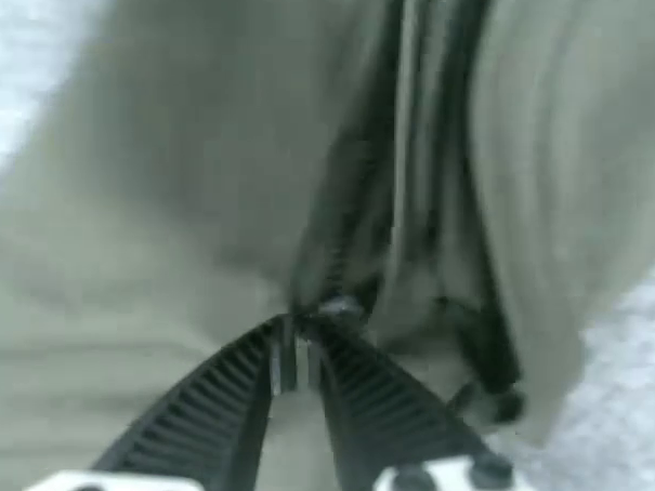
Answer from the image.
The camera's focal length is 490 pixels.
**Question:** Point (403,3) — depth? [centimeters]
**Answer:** ~12.0 centimeters

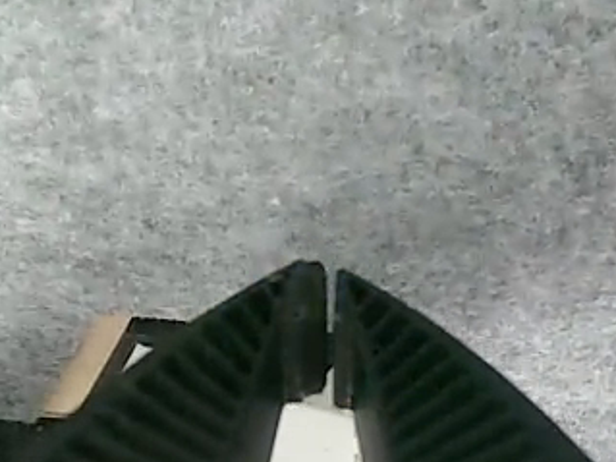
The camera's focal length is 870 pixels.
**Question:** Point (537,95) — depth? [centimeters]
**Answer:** ~17.5 centimeters

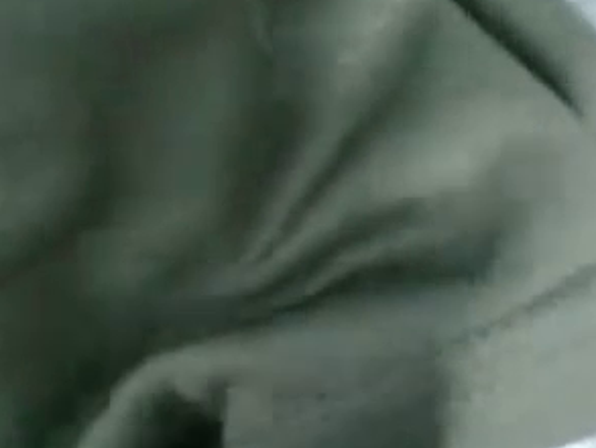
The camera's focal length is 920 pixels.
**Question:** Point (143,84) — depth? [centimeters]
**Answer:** ~10.2 centimeters

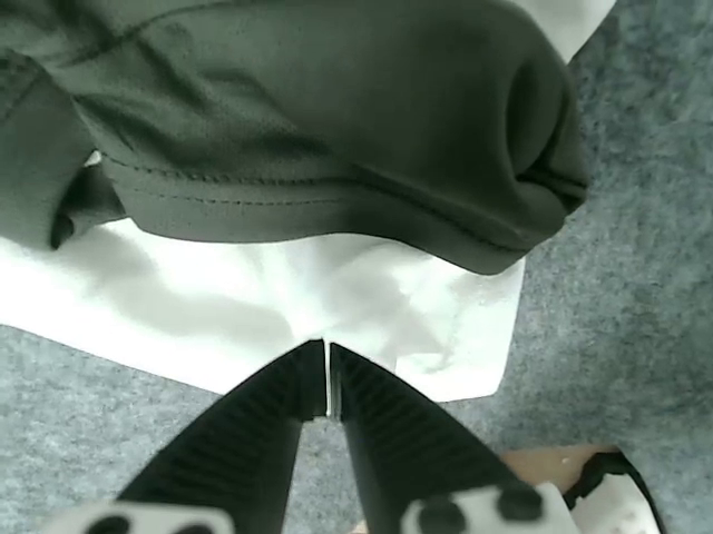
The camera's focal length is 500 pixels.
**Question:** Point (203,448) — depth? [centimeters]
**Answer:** ~9.1 centimeters

